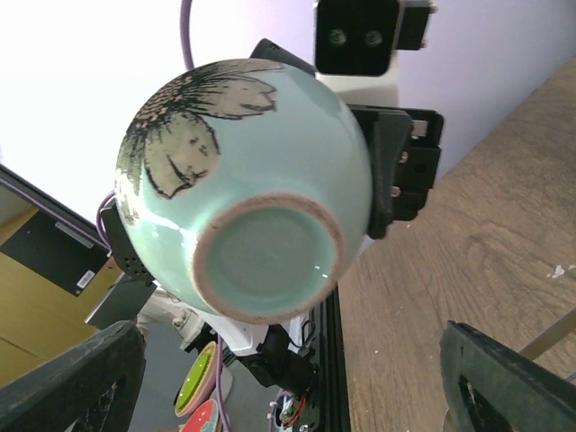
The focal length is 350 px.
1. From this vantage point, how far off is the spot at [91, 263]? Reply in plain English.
98.6 cm.
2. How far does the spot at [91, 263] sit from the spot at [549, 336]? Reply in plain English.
Close to 103.5 cm.
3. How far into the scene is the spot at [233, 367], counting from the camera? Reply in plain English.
Depth: 99.1 cm.
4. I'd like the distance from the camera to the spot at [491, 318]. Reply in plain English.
I'd estimate 40.6 cm.
